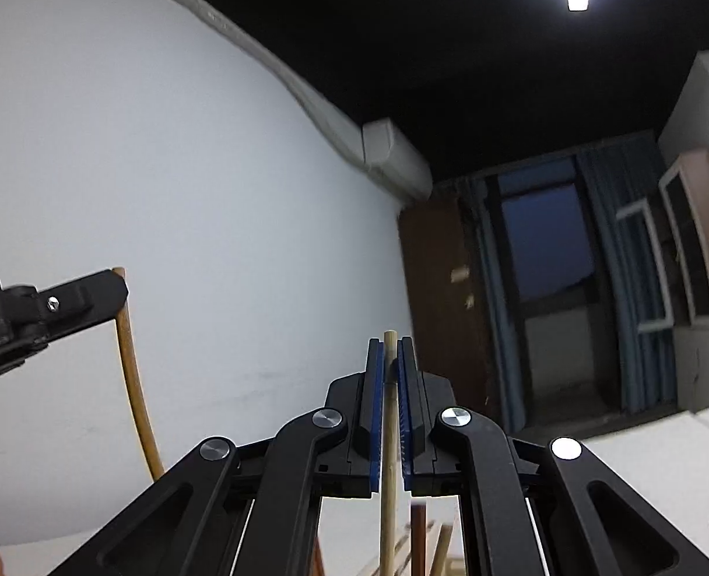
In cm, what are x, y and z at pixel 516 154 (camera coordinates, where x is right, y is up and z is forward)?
(154.1, 126.9, 302.7)

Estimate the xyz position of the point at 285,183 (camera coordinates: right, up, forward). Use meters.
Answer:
(-0.298, 0.442, 1.473)

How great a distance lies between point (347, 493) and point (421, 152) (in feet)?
10.508

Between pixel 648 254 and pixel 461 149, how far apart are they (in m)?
1.934

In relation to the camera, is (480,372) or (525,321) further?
(525,321)

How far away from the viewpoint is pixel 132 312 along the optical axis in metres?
0.783

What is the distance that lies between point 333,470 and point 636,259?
129.67 inches

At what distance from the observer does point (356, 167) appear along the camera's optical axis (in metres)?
2.150

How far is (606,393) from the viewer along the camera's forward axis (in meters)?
2.582

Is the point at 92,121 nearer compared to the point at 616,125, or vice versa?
the point at 92,121

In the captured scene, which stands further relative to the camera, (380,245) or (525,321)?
(525,321)

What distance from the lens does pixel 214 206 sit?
43.38 inches

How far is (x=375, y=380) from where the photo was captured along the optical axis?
0.099 metres

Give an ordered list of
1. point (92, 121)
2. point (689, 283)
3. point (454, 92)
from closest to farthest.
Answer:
point (92, 121) → point (689, 283) → point (454, 92)

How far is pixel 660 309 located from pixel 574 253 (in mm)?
997

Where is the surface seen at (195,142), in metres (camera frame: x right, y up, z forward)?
(-0.545, 0.473, 1.049)

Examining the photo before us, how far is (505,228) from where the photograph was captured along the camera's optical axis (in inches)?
127.22

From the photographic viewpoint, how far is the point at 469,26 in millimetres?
1692

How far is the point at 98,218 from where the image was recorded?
72.2cm

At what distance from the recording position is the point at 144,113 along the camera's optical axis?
2.832 ft

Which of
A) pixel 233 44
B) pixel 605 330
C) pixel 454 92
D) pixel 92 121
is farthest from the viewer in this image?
pixel 605 330

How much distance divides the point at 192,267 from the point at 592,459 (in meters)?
1.076

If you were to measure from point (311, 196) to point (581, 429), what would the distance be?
2.717m
